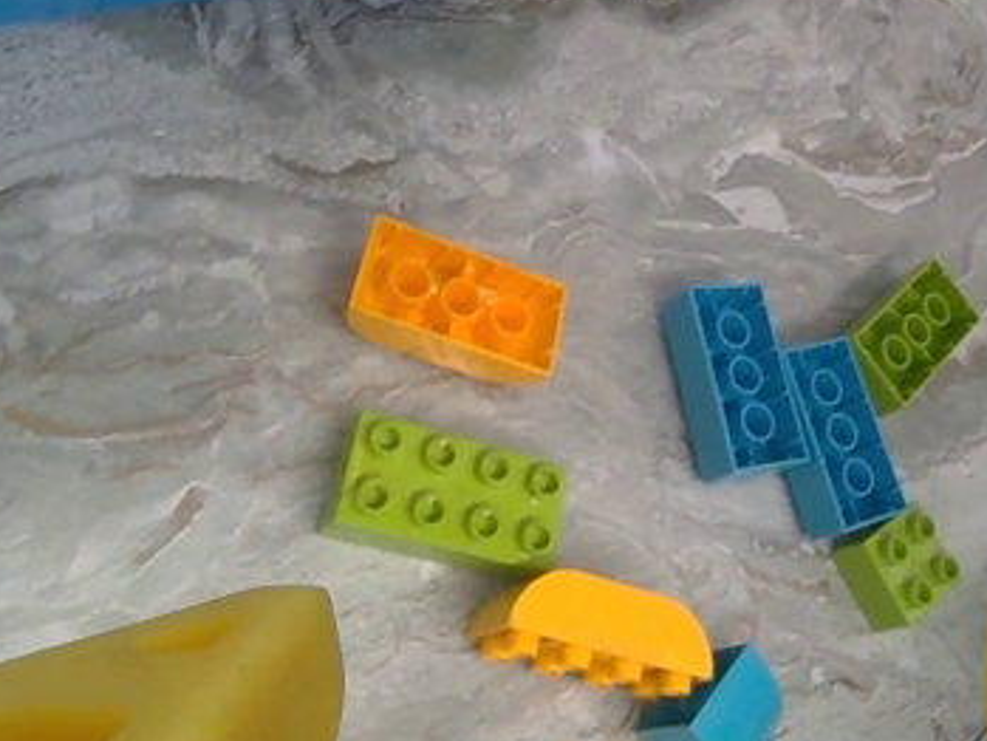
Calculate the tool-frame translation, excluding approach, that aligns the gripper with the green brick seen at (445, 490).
Left by 5.9 centimetres, down by 12.5 centimetres
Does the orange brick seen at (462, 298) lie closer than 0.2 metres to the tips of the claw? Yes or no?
No
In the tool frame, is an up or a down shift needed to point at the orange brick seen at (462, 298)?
Down
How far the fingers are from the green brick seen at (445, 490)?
Roughly 22.4 centimetres
